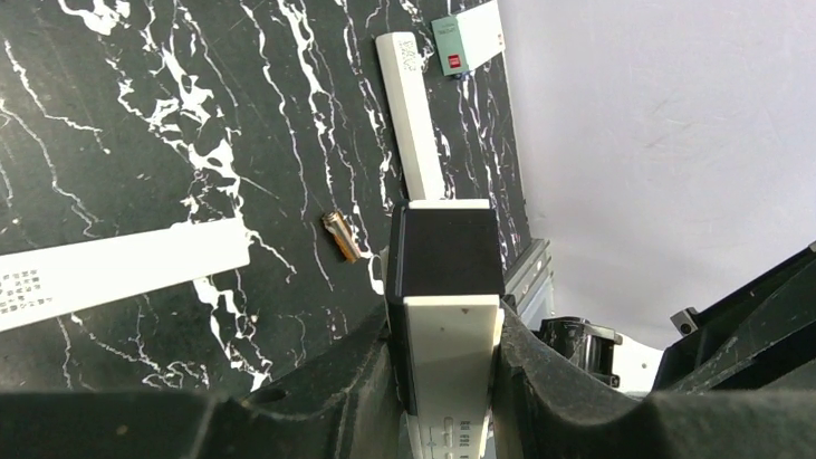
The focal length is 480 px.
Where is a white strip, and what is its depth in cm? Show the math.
Location: (63, 279)
Edge pixels: (106, 239), (121, 298)
Span in the image = √((121 − 106)² + (298 − 239)²) = 61 px
Physical span ≈ 2.8 cm
Distance from the camera = focal length × physical span ÷ span in the image = 480 × 2.8 ÷ 61 = 22.0 cm
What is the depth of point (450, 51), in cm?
49.6
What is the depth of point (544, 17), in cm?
69.3
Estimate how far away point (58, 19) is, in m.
0.204
